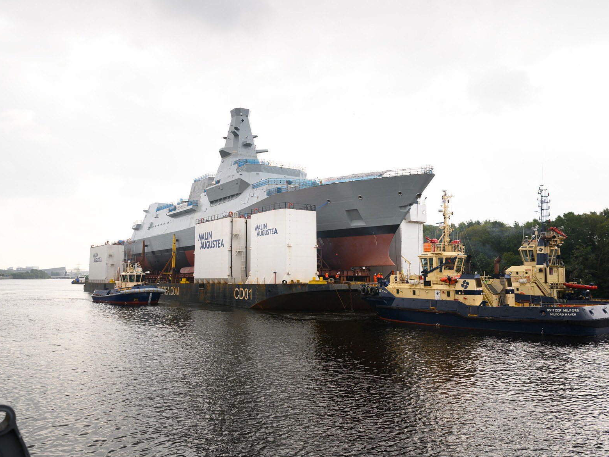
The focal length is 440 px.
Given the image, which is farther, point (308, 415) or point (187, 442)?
point (308, 415)

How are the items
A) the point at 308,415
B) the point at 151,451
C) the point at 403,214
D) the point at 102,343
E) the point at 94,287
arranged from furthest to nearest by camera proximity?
the point at 94,287 → the point at 403,214 → the point at 102,343 → the point at 308,415 → the point at 151,451

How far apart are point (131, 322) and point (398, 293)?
1900 cm

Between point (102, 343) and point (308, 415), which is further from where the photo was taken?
point (102, 343)

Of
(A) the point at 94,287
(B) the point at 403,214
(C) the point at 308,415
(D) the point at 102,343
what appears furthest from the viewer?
(A) the point at 94,287

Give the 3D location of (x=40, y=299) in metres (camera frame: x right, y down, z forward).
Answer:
(-37.14, 9.99, 60.89)

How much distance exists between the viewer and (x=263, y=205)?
152 feet

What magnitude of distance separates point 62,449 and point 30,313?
3627 cm

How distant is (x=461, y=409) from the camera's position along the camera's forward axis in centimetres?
1223

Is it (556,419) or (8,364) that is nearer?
(556,419)

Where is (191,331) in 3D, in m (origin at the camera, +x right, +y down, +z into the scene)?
(-6.90, 6.22, 26.67)

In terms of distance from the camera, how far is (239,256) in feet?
151

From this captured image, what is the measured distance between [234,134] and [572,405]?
50439 mm

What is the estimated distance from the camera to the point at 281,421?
11.1m

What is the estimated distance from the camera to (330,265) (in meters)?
45.6

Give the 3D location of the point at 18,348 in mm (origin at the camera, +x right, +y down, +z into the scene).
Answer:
(-13959, 5828, 21115)

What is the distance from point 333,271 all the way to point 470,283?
19327mm

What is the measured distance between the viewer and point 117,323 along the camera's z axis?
3125 centimetres

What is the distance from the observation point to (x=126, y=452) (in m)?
9.22

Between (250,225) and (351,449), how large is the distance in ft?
118

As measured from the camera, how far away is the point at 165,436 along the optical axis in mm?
10048

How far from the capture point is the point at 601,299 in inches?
1845

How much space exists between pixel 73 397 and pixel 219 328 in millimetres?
14837
